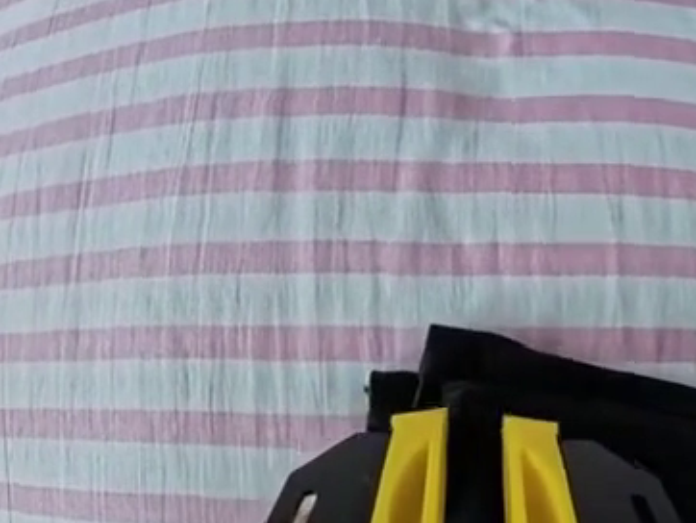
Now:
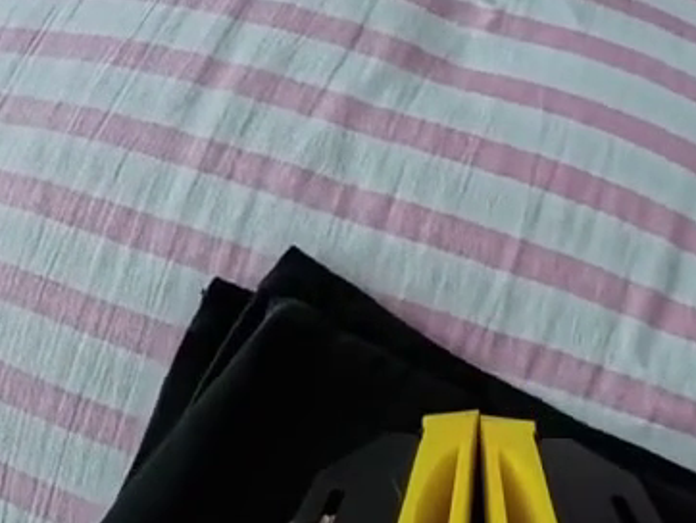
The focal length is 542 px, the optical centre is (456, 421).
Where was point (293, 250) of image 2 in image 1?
[436, 326]
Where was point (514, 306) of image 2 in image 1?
[629, 303]
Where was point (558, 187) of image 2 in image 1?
[630, 188]
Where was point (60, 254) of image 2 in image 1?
[215, 387]
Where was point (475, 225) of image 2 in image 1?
[576, 245]
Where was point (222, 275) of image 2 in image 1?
[377, 364]
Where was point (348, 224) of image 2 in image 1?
[468, 279]
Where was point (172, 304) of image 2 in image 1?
[338, 398]
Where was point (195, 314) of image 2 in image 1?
[367, 404]
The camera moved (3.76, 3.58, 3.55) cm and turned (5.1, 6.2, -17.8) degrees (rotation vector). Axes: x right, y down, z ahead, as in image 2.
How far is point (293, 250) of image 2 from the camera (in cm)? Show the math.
Match in image 1: (436, 326)
Lens distortion: too large to triangulate
Depth by eye ~ 19.1 cm
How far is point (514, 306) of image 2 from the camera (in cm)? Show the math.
Match in image 1: (629, 303)
Lens distortion: too large to triangulate
Depth by eye ~ 20.4 cm
